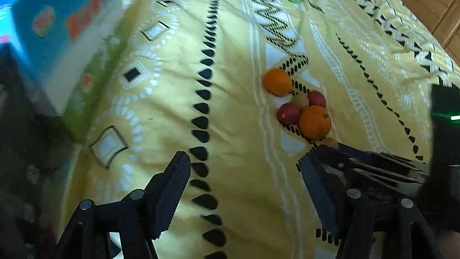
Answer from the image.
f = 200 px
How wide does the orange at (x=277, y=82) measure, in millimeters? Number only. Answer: 35
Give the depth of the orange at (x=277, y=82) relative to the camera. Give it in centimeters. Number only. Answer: 24.6
